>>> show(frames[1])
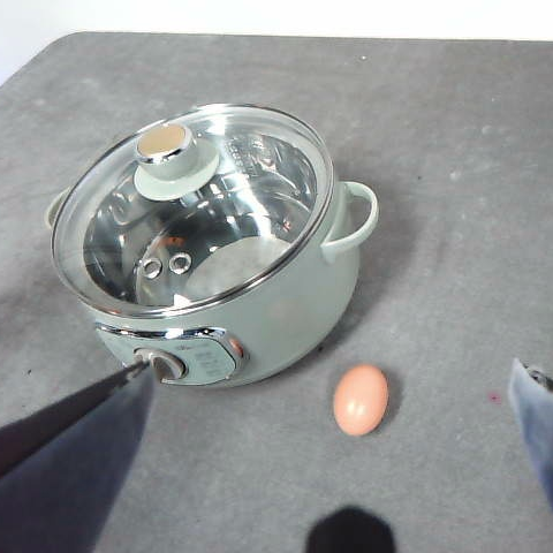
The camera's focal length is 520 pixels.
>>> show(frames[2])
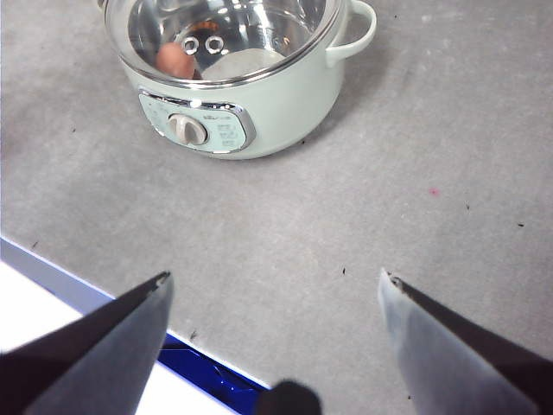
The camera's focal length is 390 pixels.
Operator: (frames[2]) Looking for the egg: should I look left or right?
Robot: left
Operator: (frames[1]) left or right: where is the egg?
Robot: right
